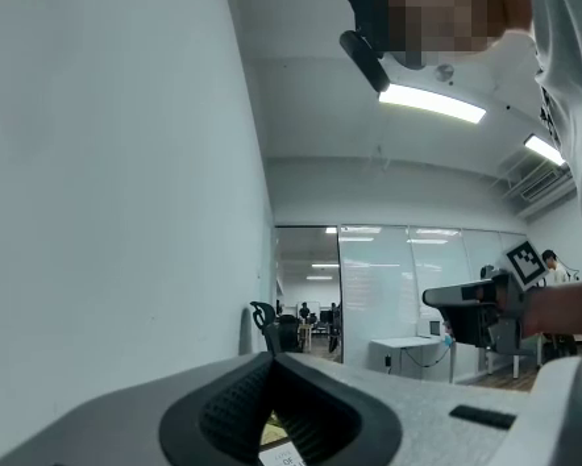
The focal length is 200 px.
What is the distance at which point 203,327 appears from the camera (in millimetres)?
568

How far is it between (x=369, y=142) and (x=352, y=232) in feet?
4.33

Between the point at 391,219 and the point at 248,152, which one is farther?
the point at 391,219

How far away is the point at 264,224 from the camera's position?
2.02 metres

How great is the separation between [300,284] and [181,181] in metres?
2.92

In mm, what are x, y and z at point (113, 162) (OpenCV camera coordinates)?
(-286, -127, 253)

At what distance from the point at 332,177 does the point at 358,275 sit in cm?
153.5

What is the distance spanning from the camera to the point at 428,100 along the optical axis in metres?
1.48

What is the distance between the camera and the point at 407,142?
104.63 inches

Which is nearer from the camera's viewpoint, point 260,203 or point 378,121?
point 260,203

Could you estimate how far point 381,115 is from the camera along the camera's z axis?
2290mm

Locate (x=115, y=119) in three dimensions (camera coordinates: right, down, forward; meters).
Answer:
(-0.286, -0.204, 0.244)

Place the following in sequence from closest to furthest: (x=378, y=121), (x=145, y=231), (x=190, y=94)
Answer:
(x=145, y=231) → (x=190, y=94) → (x=378, y=121)

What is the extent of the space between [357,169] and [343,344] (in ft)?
8.54

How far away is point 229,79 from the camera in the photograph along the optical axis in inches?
34.32

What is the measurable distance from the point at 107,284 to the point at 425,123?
334.6 centimetres

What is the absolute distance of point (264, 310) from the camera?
111.6cm

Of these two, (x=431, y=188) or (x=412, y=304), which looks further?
(x=431, y=188)

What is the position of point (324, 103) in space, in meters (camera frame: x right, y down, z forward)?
(0.408, -1.536, 2.183)

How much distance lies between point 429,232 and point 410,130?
1519 mm

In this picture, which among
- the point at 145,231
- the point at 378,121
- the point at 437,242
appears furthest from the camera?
the point at 437,242

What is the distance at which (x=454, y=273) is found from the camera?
2.59 meters

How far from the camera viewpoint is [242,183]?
1196mm
